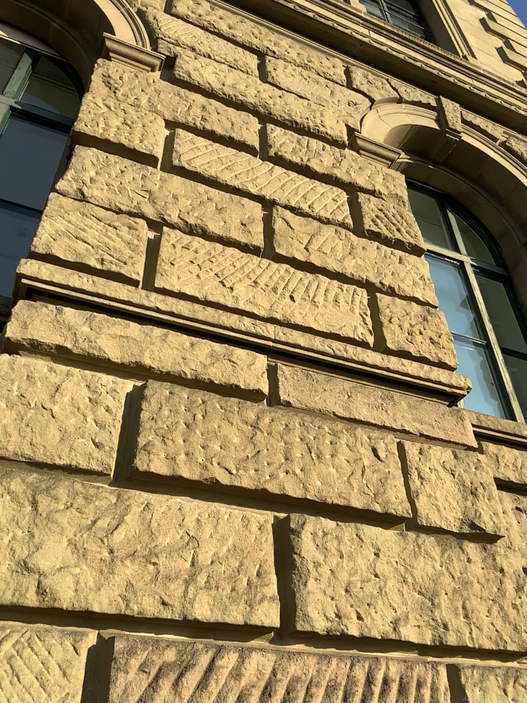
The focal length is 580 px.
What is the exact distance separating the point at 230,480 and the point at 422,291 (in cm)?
196

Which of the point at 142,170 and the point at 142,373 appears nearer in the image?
the point at 142,373

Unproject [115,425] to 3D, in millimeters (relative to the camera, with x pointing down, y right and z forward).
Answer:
(321, -582, 2316)

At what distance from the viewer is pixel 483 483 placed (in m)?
2.91

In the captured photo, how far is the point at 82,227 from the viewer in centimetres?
286

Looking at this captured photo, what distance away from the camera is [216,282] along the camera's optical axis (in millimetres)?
3045

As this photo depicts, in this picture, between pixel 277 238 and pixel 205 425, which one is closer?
pixel 205 425

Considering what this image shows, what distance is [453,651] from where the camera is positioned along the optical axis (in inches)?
91.9

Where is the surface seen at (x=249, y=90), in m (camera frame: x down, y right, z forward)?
(-1.94, -0.10, 4.48)

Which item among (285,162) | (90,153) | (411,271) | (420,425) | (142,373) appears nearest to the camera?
(142,373)

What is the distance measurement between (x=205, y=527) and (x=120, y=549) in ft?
1.11

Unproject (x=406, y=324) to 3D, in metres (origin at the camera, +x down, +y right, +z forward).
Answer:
(-0.12, 0.84, 3.43)

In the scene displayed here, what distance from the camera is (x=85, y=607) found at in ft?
6.11

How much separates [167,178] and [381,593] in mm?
2471

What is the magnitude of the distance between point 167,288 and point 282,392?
2.52 ft

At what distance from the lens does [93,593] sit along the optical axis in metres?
1.88

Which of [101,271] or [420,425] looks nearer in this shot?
[101,271]

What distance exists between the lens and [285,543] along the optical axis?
2.26 m

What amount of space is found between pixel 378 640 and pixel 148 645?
91 cm

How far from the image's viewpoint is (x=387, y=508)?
2.59m

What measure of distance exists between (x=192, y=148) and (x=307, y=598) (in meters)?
2.74

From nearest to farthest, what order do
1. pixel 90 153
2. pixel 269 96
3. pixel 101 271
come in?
pixel 101 271 < pixel 90 153 < pixel 269 96

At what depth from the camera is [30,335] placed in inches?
95.0
